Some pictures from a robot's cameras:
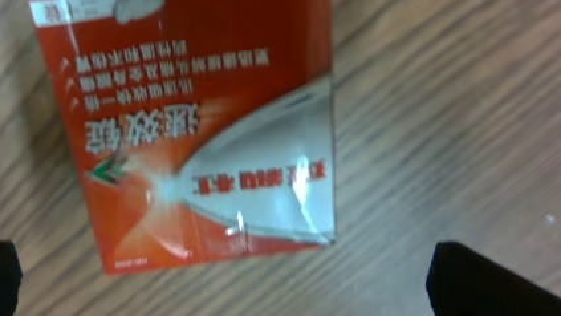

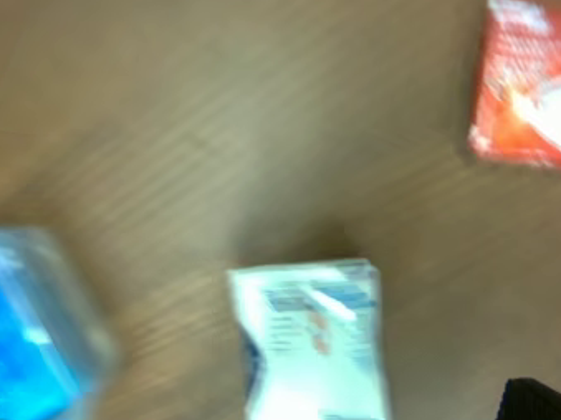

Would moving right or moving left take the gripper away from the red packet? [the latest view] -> left
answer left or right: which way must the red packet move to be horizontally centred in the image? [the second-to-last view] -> right
